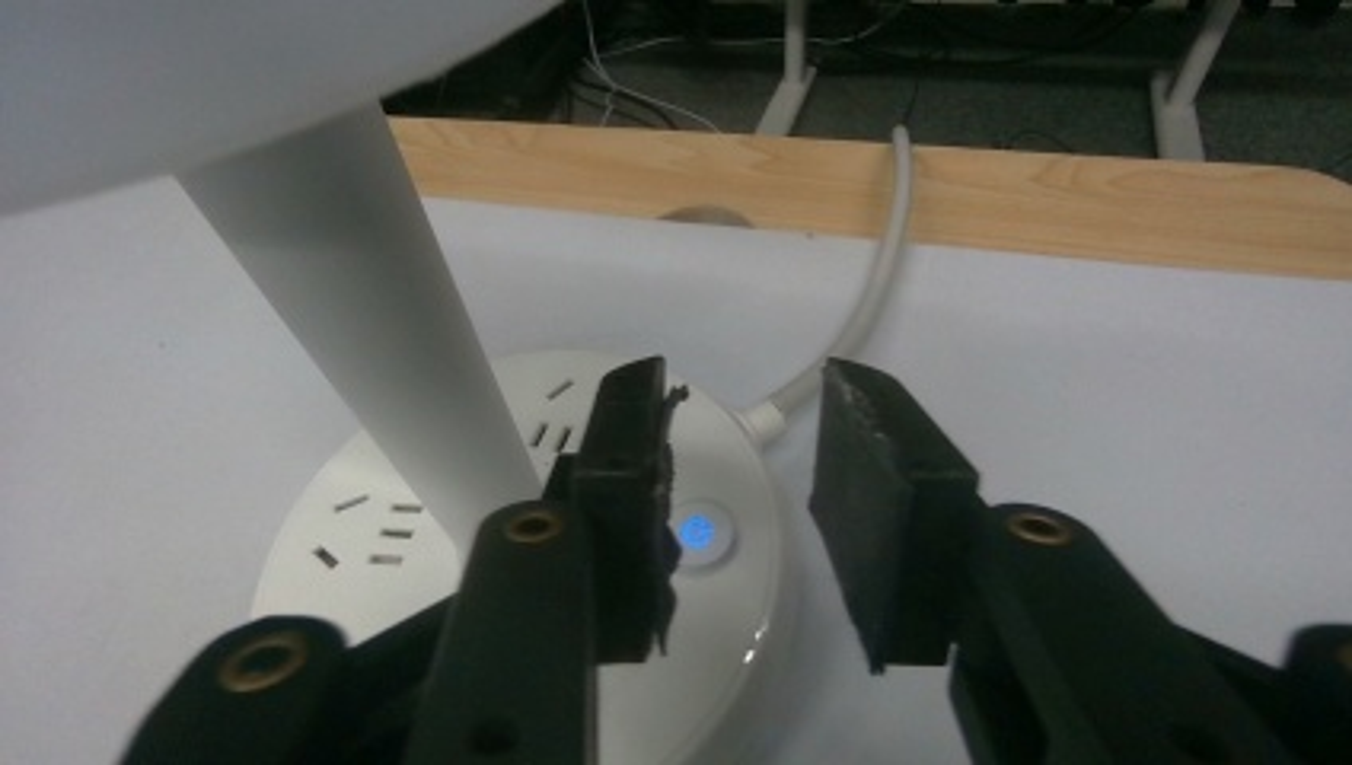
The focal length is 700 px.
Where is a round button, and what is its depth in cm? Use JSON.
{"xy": [703, 521], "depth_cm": 14.8}
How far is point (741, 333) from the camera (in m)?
0.229
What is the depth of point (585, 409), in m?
0.172
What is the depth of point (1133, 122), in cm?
143.9
